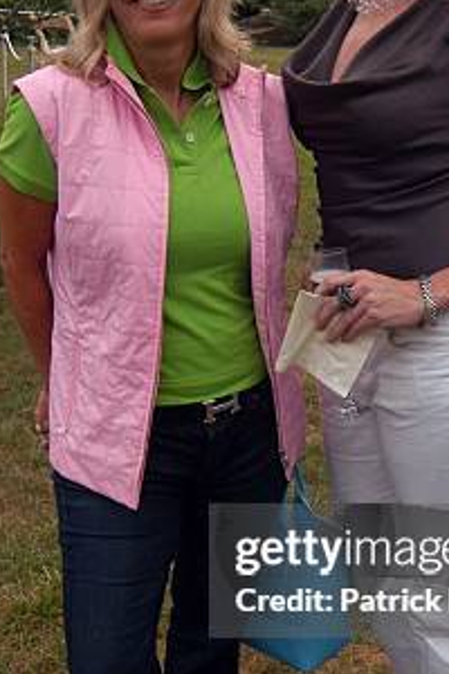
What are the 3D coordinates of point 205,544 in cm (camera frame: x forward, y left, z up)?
(215, 4, -41)

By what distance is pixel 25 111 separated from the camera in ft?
5.97

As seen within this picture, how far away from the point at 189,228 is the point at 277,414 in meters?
0.41

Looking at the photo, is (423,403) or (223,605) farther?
(223,605)

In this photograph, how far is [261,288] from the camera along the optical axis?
76.4 inches

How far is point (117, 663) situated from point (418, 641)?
587mm

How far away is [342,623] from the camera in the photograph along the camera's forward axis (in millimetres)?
2262

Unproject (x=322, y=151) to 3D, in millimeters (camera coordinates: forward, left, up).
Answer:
(1895, -172, 325)

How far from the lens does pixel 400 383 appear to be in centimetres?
188

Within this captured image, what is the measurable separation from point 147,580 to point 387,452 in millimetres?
486

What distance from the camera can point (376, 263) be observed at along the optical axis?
1863 mm

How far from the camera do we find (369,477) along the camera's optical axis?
6.68ft

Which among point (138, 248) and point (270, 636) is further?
point (270, 636)

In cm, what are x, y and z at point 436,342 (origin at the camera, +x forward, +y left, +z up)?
(184, -36, -1)

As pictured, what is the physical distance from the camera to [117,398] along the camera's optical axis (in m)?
1.90

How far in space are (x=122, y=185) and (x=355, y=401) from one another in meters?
0.57

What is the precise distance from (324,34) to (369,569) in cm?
105

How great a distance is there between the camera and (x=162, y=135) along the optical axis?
1.90m

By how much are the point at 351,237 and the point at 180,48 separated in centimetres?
44

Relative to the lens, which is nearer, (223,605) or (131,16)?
(131,16)

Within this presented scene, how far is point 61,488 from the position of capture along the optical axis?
6.51ft
